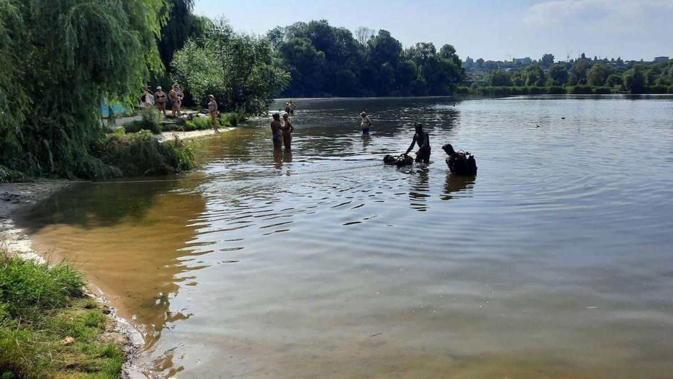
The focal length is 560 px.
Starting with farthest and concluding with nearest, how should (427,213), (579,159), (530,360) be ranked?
(579,159) → (427,213) → (530,360)

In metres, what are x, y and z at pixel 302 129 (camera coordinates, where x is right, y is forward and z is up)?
(-2.27, 37.28, 3.98)

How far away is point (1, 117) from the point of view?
1335 centimetres

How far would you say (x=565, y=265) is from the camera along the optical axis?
8281mm

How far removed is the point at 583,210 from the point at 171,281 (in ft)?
29.0

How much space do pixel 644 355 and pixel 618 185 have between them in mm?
11038

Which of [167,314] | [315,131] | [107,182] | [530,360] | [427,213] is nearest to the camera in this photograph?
[530,360]

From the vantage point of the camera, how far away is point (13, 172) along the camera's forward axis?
1423 cm

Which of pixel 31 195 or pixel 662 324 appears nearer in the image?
pixel 662 324

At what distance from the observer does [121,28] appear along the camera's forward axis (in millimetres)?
15750

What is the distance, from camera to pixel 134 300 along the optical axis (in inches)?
274

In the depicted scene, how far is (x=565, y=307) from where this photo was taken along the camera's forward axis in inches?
265

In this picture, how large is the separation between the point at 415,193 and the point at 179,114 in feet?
73.5

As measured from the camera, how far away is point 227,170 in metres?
18.2

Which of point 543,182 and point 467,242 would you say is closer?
point 467,242

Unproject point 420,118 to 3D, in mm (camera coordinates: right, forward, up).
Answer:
(7598, 50062, 6361)

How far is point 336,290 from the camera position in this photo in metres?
7.30

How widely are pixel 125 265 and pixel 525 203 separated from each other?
8.78 metres

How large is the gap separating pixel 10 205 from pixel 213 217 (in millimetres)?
4595

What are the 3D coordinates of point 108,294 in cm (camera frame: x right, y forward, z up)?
(-292, 711, -134)

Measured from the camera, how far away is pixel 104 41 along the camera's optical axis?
1538 centimetres

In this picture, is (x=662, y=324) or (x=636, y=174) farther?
(x=636, y=174)

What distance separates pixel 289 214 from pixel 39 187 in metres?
7.02
